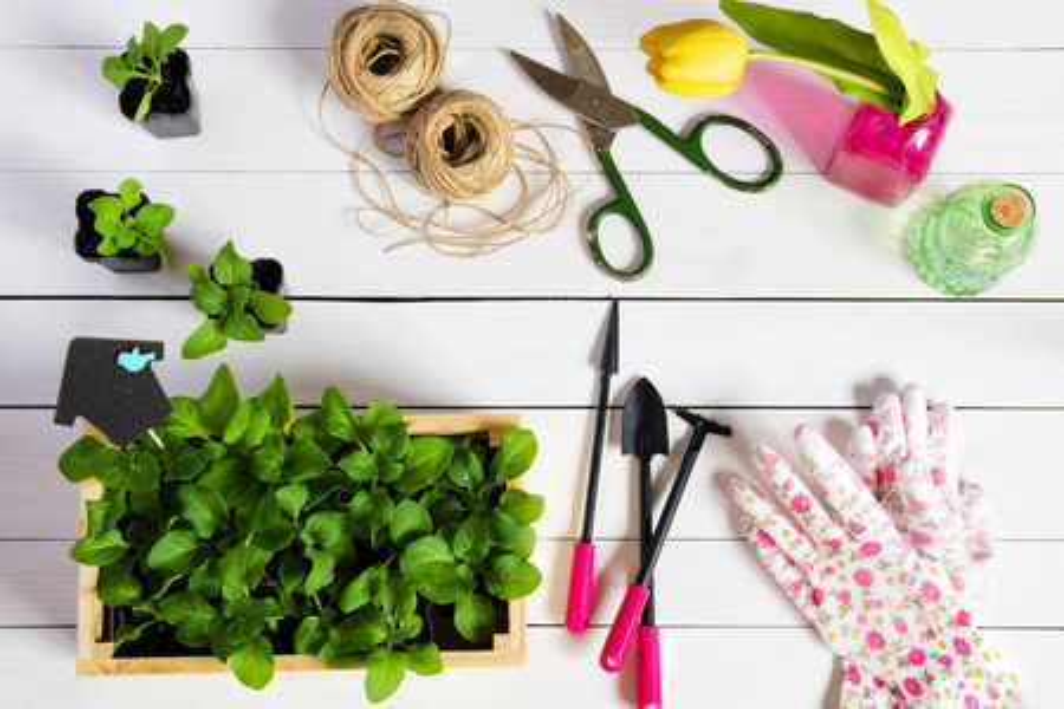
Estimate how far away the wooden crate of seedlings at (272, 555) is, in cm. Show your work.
Opposite edges: (58, 470), (540, 570)
Physical size across the view ≈ 38.7 cm
Size in the image = √((540 - 58)² + (570 - 470)²) = 492 px
Focal length ≈ 910 px
Distance from the camera = focal length × physical size / size in the image = 910 × 38.7 / 492 = 71.6 cm
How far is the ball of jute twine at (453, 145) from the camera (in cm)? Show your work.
Opposite edges: (459, 89), (459, 201)
Physical size across the view ≈ 10.6 cm
Size in the image = 201 - 89 = 112 px
Distance from the camera = focal length × physical size / size in the image = 910 × 10.6 / 112 = 86.1 cm
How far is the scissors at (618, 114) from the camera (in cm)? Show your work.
Opposite edges: (507, 51), (652, 261)
Physical size across the view ≈ 26.3 cm
Size in the image = √((652 - 507)² + (261 - 51)²) = 255 px
Distance from the camera = focal length × physical size / size in the image = 910 × 26.3 / 255 = 93.9 cm
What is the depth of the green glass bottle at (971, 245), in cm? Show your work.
Opposite edges: (905, 237), (1036, 237)
Physical size across the view ≈ 12.7 cm
Size in the image = 1036 - 905 = 131 px
Distance from the camera = focal length × physical size / size in the image = 910 × 12.7 / 131 = 88.2 cm
